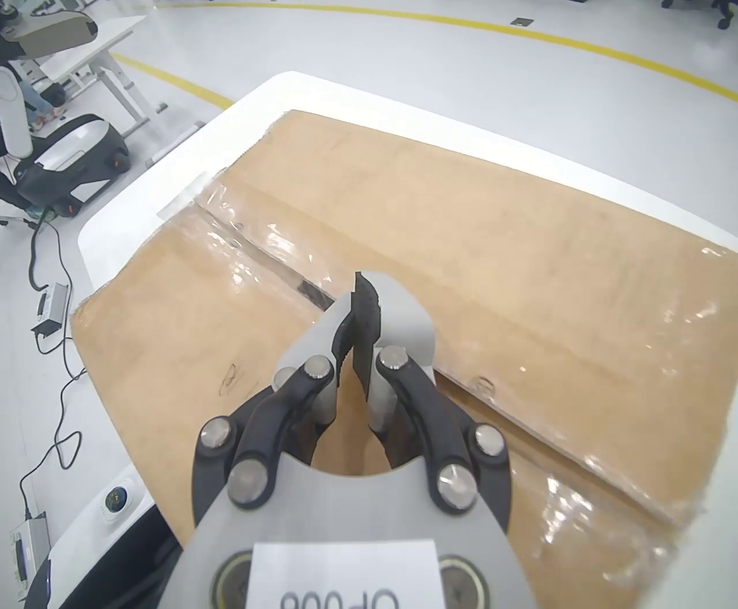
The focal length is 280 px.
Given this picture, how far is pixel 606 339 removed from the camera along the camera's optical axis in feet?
0.33

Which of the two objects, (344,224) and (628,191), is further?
(628,191)

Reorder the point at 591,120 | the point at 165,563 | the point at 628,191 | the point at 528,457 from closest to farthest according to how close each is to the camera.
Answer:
the point at 528,457 → the point at 628,191 → the point at 165,563 → the point at 591,120

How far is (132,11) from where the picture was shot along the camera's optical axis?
3814 mm

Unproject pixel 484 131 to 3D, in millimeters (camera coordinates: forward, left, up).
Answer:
(385, -187, 241)

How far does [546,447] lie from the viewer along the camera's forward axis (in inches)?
3.80

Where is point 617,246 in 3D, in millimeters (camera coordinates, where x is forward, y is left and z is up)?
(116, -119, 23)

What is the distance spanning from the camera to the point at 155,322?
0.537ft

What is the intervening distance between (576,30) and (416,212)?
2385 millimetres

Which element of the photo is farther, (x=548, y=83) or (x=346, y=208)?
(x=548, y=83)

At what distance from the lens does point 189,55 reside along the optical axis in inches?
104.08

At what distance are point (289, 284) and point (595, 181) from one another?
0.39m

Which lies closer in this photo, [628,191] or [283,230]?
[283,230]

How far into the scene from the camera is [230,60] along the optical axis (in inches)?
90.92

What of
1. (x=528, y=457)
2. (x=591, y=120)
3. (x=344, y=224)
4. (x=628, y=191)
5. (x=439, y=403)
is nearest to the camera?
(x=439, y=403)

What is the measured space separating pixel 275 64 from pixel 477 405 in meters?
2.75

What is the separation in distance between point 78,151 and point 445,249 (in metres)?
2.41

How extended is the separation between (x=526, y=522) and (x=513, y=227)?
0.12m

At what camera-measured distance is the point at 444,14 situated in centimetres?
180.6

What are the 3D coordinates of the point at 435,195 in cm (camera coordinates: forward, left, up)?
(15.4, -4.5, 5.8)

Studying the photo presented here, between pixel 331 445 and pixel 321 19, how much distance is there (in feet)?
10.71

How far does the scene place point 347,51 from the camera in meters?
1.87

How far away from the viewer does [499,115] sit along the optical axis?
1260 mm
